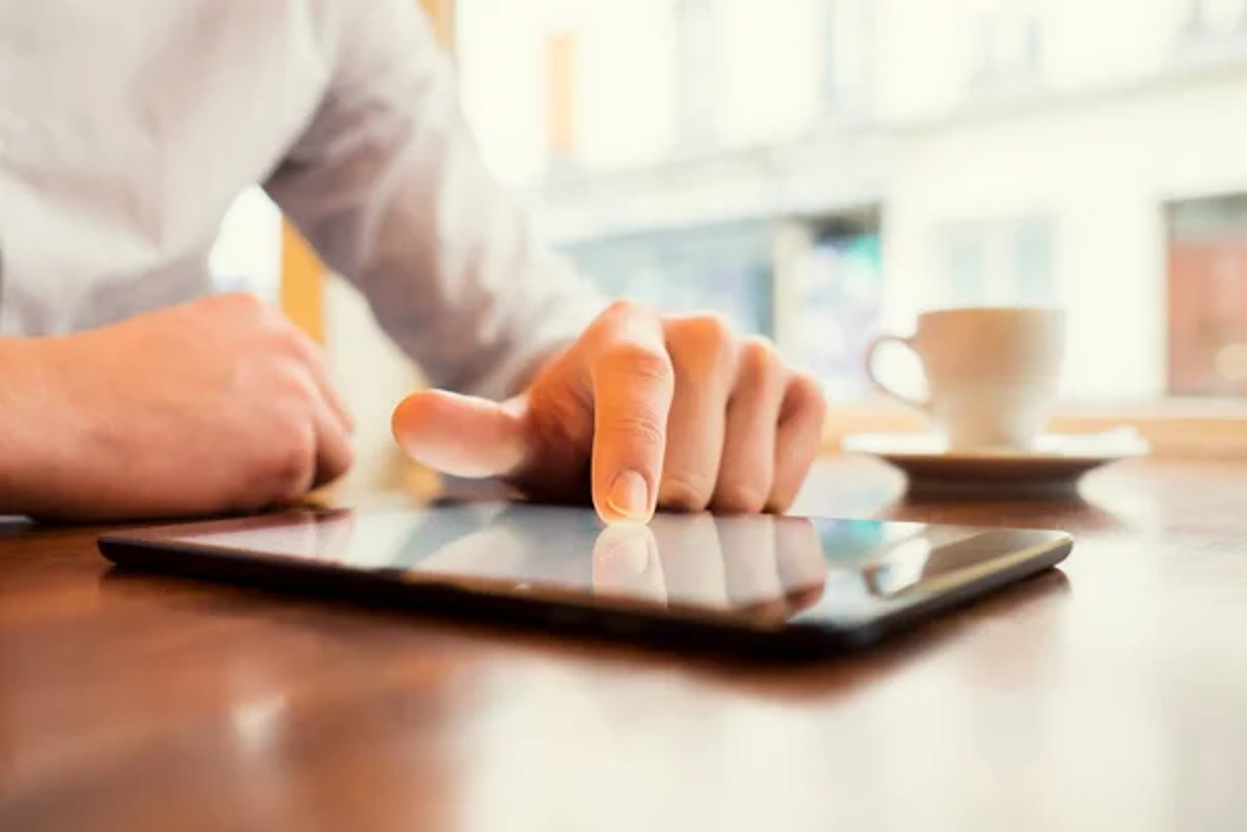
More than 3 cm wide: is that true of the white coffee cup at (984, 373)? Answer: yes
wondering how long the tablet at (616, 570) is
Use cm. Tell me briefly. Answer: Roughly 26.2 cm.
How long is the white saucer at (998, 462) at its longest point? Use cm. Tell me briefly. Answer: Somewhere around 13.3 cm.
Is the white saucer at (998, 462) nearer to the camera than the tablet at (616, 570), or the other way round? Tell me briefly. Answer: The tablet is the nearer one.
